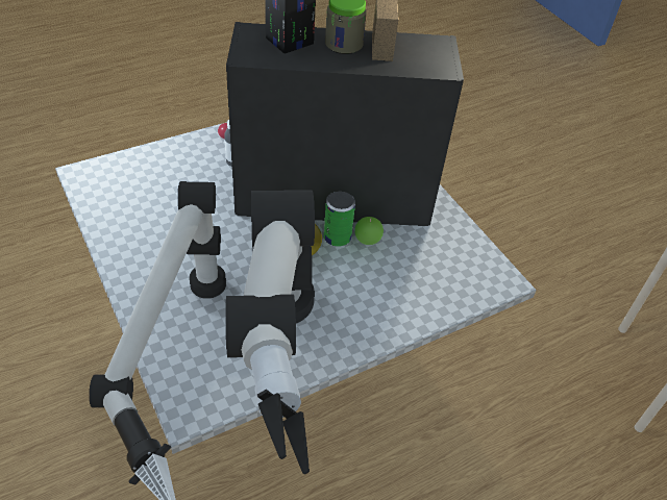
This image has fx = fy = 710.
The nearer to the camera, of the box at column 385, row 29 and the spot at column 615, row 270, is the box at column 385, row 29.
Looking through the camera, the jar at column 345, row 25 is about 1.40m away.
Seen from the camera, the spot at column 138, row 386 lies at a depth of 2.18m.
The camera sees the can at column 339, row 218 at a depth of 1.59m.
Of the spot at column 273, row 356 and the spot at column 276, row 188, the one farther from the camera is the spot at column 276, row 188.
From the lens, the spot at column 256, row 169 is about 1.60m away.
